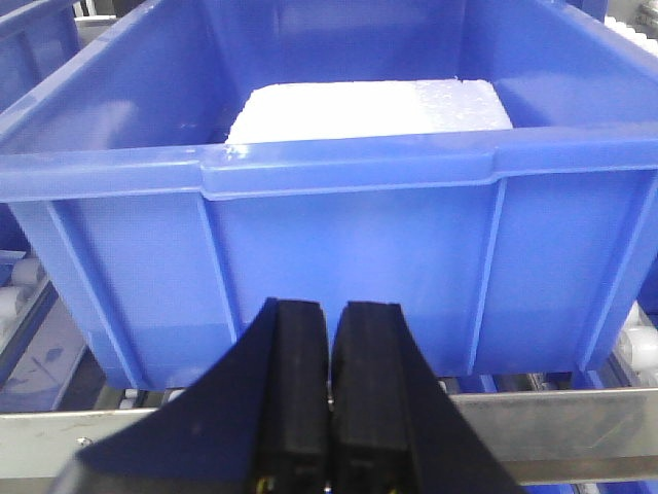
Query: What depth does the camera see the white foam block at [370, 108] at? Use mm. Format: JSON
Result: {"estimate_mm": 478}
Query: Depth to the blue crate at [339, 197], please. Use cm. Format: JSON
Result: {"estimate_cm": 23.6}
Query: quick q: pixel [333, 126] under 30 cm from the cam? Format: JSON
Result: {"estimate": false}
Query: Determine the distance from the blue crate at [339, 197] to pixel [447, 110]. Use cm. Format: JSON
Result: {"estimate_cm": 27.1}
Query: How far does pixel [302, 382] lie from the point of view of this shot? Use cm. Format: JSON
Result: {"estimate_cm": 8.9}
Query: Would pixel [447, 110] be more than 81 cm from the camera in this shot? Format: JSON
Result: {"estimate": false}
